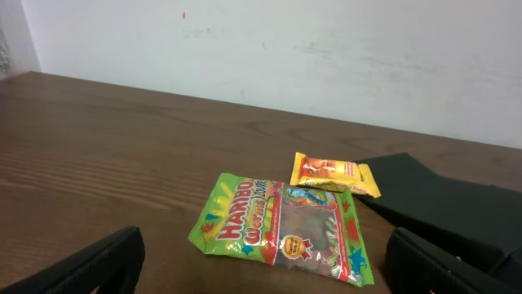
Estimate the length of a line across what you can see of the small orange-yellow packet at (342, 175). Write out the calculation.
Actual size ≈ 12.1 cm
Endpoints: (293, 168), (374, 180)
Size in the image = sqrt((374 - 293)^2 + (180 - 168)^2) = 82 px
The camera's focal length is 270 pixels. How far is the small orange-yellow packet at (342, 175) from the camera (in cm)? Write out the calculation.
Depth = focal length * actual size / size in the image = 270 * 12.1 / 82 = 39.8 cm
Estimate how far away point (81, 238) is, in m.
0.268
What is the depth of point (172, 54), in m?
0.570
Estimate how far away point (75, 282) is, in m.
0.064
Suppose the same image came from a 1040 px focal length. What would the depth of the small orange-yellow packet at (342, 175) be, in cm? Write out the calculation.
Depth = focal length * actual size / size in the image = 1040 * 12.1 / 82 = 153.5 cm
